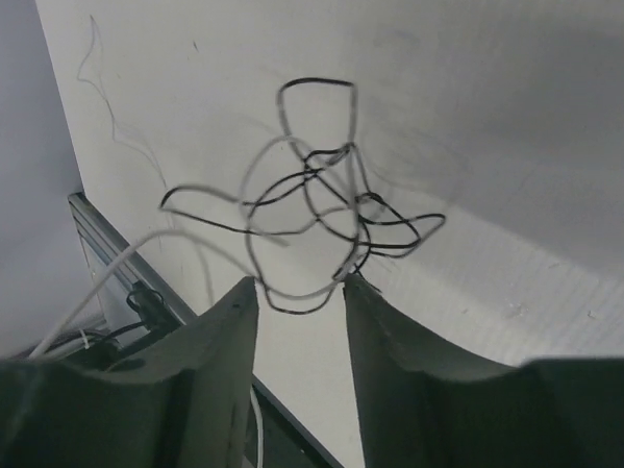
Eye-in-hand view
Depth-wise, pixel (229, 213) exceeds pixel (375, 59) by 5 inches.
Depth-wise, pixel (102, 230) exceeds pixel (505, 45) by 17 inches.
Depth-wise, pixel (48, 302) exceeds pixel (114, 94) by 13 inches.
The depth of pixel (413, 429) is 2 inches.
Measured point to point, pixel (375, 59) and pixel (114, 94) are 11 inches apart.
